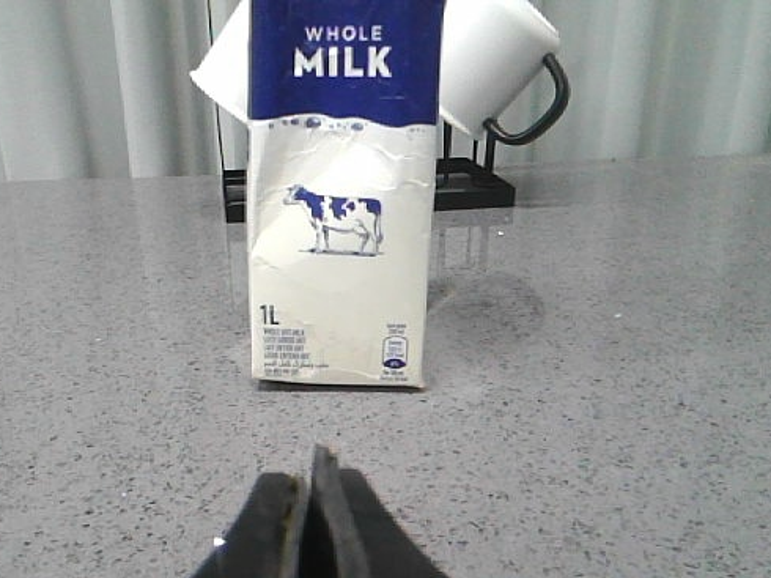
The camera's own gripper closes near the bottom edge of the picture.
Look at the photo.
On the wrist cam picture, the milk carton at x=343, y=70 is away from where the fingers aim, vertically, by 6.7cm up.
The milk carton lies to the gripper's right.
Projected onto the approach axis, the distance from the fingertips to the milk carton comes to 20.0cm.
